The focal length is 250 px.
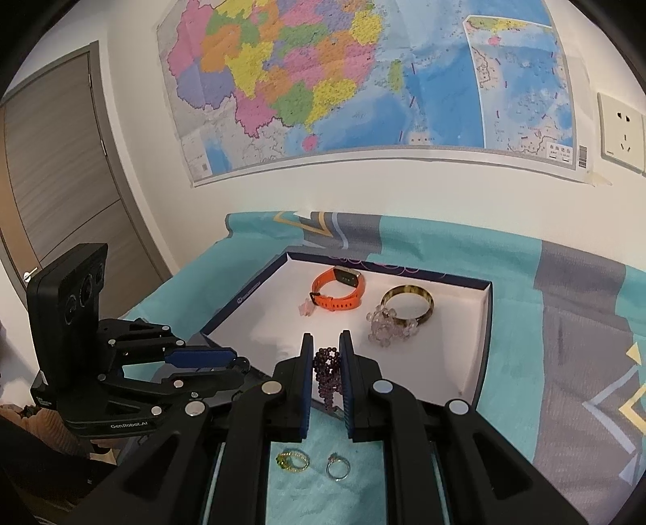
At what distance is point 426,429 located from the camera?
0.06 metres

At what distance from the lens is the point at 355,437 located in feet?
0.22

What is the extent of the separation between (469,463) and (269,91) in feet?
1.67

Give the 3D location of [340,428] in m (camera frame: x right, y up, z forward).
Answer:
(0.014, -0.125, 0.182)

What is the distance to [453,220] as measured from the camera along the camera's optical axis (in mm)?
319

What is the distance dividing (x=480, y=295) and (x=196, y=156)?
74.9 centimetres

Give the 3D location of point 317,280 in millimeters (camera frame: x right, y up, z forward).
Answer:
(-10, -2, 331)

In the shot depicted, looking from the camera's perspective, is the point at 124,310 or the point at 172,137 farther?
the point at 124,310

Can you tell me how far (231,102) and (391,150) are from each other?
1.193 feet

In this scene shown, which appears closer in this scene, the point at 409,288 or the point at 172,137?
the point at 409,288

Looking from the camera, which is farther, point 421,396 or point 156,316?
point 156,316

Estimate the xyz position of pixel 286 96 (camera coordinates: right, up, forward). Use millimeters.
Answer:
(-64, 313, 336)

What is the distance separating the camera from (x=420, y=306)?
268 mm

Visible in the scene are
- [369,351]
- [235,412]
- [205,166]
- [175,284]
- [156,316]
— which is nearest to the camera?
[235,412]

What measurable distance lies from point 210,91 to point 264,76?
0.19m

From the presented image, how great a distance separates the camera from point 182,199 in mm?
789

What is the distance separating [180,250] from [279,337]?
1120 mm

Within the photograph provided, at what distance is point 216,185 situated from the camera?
0.61 metres

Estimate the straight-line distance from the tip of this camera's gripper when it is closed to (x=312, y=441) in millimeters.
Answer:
111

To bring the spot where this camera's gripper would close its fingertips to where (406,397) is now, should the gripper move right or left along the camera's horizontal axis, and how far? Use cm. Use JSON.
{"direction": "right", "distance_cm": 2.6}

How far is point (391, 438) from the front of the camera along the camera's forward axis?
0.06 m

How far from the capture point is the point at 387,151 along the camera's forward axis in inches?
12.42

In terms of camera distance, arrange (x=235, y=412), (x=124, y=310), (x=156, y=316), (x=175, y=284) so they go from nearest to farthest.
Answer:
(x=235, y=412), (x=156, y=316), (x=175, y=284), (x=124, y=310)

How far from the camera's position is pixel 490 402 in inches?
6.23

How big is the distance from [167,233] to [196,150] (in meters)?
0.74

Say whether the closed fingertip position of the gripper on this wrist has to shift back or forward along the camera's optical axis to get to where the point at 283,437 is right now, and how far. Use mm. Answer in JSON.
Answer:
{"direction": "back", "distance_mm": 62}

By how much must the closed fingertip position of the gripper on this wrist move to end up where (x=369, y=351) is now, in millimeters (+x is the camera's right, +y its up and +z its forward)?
(44, -36, 109)
